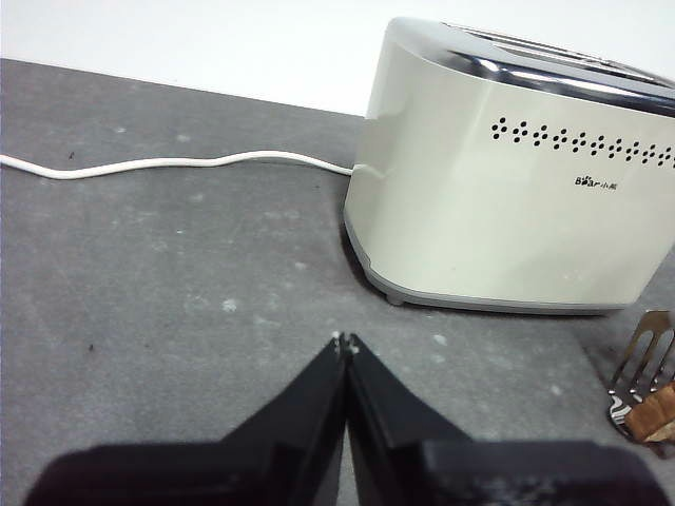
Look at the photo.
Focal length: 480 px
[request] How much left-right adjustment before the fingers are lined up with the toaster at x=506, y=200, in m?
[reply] 0.102m to the right
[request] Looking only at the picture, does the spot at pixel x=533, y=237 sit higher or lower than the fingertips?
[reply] higher
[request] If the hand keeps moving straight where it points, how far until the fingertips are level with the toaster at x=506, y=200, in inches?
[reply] 7.2in
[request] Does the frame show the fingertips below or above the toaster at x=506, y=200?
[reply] below
